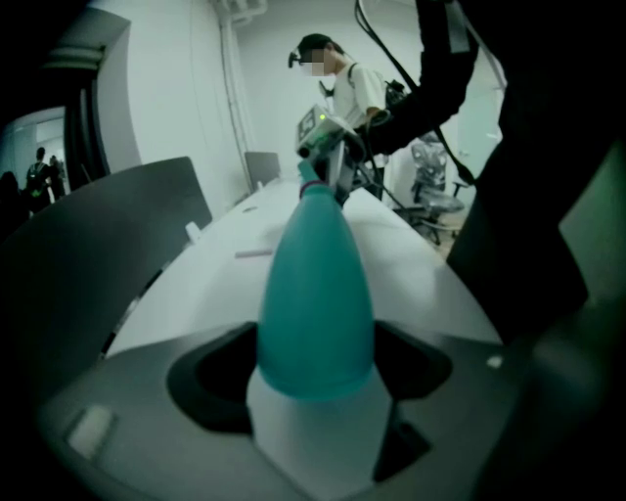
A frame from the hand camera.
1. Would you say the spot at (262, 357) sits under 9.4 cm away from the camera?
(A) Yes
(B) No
(A) Yes
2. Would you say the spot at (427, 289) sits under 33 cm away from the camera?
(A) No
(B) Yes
(B) Yes
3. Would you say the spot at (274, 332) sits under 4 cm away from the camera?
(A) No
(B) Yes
(A) No
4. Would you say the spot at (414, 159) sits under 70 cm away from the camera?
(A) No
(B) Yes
(A) No
